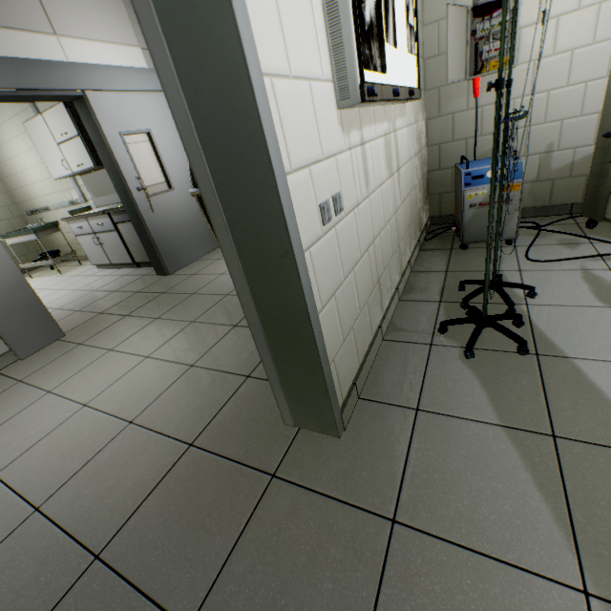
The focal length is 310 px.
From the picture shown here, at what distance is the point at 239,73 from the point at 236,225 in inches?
15.9

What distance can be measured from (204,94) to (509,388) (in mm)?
1649

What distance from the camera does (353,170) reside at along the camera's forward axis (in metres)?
1.42

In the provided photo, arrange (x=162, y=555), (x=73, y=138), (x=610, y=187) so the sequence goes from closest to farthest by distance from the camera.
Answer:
(x=162, y=555)
(x=610, y=187)
(x=73, y=138)

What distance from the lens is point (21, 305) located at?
110 inches

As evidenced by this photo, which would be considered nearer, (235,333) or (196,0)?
(196,0)

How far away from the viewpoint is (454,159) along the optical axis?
126 inches

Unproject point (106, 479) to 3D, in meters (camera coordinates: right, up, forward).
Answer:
(-0.95, -0.83, 1.46)

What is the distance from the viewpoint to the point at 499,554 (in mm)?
912

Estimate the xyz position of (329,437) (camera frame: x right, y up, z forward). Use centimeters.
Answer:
(11, -60, 139)

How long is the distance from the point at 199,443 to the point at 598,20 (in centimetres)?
409

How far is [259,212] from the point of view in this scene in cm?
94

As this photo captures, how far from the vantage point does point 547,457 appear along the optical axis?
112cm

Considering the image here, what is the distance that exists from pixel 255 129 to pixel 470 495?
53.4 inches

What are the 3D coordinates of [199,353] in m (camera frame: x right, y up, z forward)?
(-0.79, -0.36, 2.26)

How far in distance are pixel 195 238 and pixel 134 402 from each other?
3.08 m

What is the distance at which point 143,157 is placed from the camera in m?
3.85

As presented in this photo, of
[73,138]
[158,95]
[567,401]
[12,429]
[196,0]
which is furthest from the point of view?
[73,138]

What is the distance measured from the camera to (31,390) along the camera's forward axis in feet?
7.61

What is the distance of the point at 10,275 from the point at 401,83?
3.48 meters

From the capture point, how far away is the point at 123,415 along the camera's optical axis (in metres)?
1.84

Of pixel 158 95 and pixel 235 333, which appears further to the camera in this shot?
pixel 158 95
